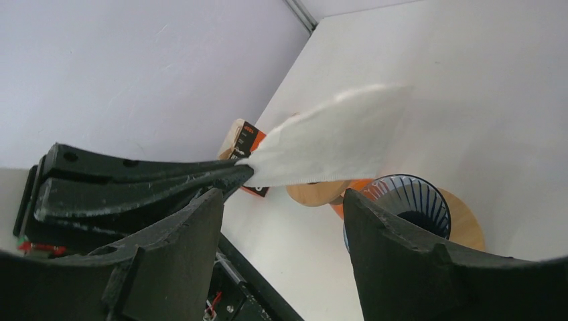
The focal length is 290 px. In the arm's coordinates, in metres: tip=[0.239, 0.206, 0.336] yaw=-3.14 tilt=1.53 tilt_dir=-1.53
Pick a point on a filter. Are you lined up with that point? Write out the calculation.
Filter: pixel (331, 140)
Going straight down, the gripper lands at: (454, 293)
Gap right in the image ~ 0.014 m (measured in the arm's xy plane; from this camera angle, the point appears left of the landing spot)
Gap up in the image ~ 0.050 m
Image right, in the arm's axes = (cos(yaw), sin(yaw)) = (cos(-3.14), sin(-3.14)) = (-1.000, -0.002)
Image up, in the arm's axes = (-sin(yaw), cos(yaw)) = (0.002, -1.000)
Move = gap right * image right + gap up * image up = 0.014 * (-1.000, -0.002) + 0.050 * (0.002, -1.000) = (-0.014, -0.050) m
Goal = tip + move = (0.239, 0.206) + (-0.014, -0.050) = (0.225, 0.156) m
Distance to move = sqrt((-0.014)**2 + (-0.050)**2) = 0.052 m
Lined up (within 0.02 m)? 0.052 >= 0.02, so no
